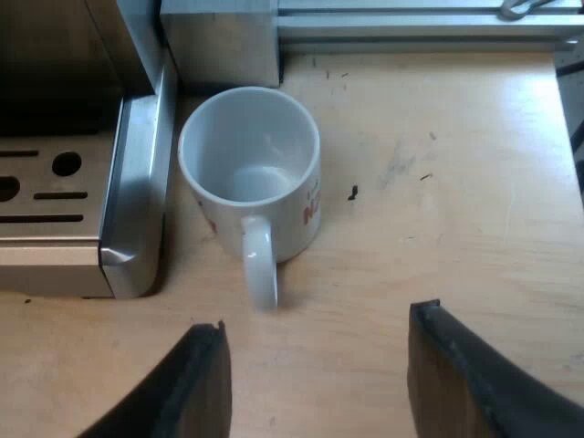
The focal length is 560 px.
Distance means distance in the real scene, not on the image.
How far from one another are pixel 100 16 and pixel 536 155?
31.5 centimetres

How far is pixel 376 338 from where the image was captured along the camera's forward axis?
36.7 centimetres

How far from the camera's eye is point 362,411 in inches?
13.70

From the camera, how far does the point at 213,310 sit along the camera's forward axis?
1.241 feet

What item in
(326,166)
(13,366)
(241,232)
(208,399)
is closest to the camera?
(208,399)

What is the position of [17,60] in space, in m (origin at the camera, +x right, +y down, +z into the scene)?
(-0.180, -0.107, 0.357)

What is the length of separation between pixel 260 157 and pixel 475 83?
19.0 cm

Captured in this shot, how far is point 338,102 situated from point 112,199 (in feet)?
0.641

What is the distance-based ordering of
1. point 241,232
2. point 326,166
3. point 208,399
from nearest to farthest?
point 208,399, point 241,232, point 326,166

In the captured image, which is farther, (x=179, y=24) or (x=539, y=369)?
(x=179, y=24)

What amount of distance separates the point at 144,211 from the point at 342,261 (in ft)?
0.452

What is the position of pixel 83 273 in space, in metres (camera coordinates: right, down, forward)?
(-0.133, 0.027, 0.344)

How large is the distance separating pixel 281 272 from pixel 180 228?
3.22 inches

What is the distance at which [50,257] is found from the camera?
1.106 ft

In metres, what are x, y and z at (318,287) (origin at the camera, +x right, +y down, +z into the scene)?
(0.012, 0.041, 0.383)

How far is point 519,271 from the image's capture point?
384 millimetres

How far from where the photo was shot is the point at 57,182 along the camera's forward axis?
0.357 metres

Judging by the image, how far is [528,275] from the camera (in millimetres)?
382

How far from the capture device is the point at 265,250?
306mm

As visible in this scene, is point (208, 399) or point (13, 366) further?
point (13, 366)

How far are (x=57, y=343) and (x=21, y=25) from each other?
200 millimetres

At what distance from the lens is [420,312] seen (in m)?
0.115

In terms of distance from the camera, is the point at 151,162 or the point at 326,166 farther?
the point at 326,166
